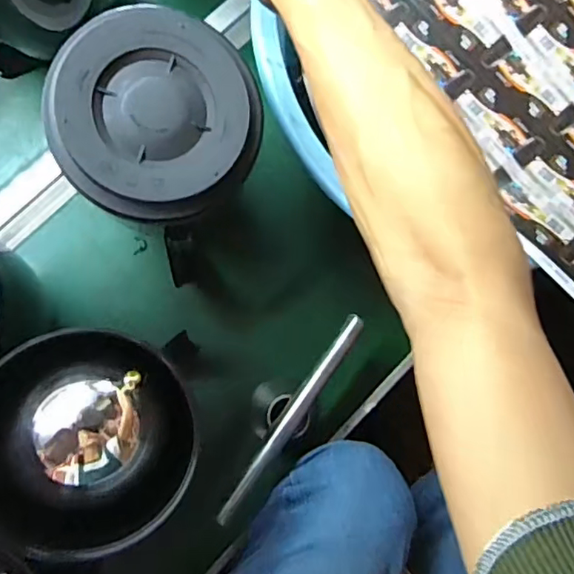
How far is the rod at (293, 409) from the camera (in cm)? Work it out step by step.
Opposite edges: (361, 317), (219, 523)
Actual size ≈ 20.7 cm
Size in pixels = √((361 − 219)² + (523 − 317)²) = 250 px
Focal length ≈ 570 px
Distance from the camera = focal length × actual size ÷ size in pixels = 570 × 20.7 ÷ 250 = 47.2 cm
